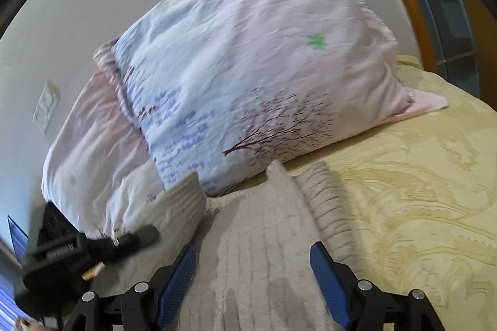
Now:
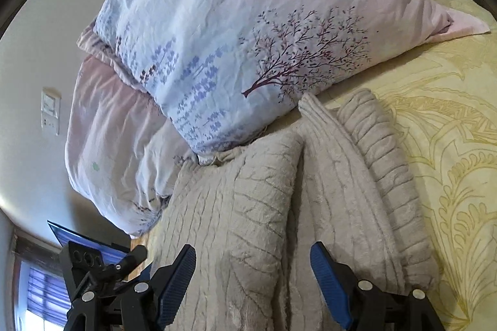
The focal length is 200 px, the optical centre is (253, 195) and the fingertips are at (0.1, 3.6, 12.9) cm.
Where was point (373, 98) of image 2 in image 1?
[326, 169]
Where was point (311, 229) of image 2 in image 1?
[265, 266]
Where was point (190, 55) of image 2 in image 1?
[189, 108]
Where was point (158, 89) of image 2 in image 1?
[151, 129]
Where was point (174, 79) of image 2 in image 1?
[169, 125]
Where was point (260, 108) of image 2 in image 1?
[234, 167]
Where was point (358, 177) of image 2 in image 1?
[306, 227]
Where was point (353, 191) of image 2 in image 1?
[302, 237]
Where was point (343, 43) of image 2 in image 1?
[311, 123]
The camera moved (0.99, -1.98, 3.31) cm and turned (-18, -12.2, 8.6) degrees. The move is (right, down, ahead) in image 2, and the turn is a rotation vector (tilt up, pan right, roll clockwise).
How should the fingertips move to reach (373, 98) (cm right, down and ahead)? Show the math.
Same point in image 1: (326, 169)
Lens distortion: too large to triangulate
Depth by eye ≈ 12.0 cm
Right of the camera ≈ 9.1 cm
Down from the camera ≈ -7.4 cm
Offset = (right, down, depth) − fingertips = (9.1, -7.4, 12.0) − (0.1, 3.6, 12.9) = (9.0, -11.0, -0.9) cm
Would closing now pinch that exact spot? no
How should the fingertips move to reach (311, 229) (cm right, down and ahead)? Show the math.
Same point in image 1: (265, 266)
Lens distortion: too large to triangulate
Depth by eye ≈ 13.2 cm
Right of the camera ≈ 4.0 cm
Down from the camera ≈ 2.3 cm
Offset = (right, down, depth) − fingertips = (4.0, 2.3, 13.2) − (0.1, 3.6, 12.9) = (3.9, -1.3, 0.3) cm
Would closing now pinch that exact spot? maybe
